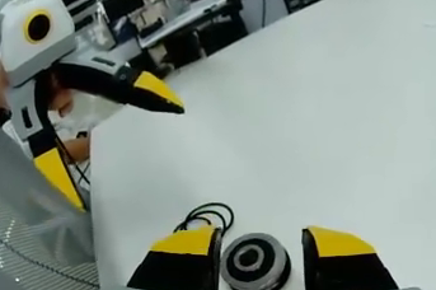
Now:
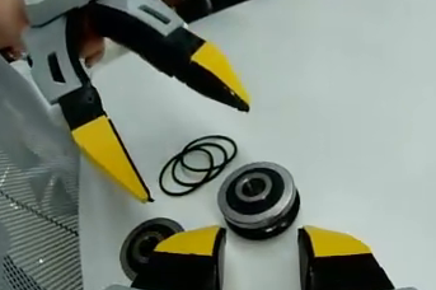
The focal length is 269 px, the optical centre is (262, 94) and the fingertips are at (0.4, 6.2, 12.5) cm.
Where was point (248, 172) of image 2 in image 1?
[244, 243]
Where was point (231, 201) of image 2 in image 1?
[231, 270]
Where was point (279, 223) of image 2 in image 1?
[274, 284]
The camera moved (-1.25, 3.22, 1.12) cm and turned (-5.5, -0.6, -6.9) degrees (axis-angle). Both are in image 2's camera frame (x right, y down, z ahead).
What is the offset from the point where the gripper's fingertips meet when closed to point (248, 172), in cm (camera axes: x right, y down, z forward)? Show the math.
In image 1: (244, 243)
Lens distortion: too large to triangulate
Depth by eye ~ 14.5 cm
Right of the camera = (x - centre x) * depth / focal length = (248 - 262) * 14.5 / 269 = -0.8 cm
Down from the camera = (y - centre y) * depth / focal length = (172 - 94) * 14.5 / 269 = 4.2 cm
From the fingertips = (right, down, depth) - fingertips = (-0.8, 4.2, 14.5) - (0.4, 6.2, 12.5) = (-1.2, -2.0, 2.0) cm
Between the fingers? no
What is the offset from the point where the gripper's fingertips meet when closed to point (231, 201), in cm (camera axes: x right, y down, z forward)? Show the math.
In image 1: (231, 270)
Lens distortion: too large to triangulate
Depth by eye ~ 13.1 cm
Right of the camera ~ -1.6 cm
Down from the camera ~ 5.6 cm
From the fingertips = (right, down, depth) - fingertips = (-1.6, 5.6, 13.1) - (0.4, 6.2, 12.5) = (-2.0, -0.6, 0.6) cm
Between the fingers? maybe
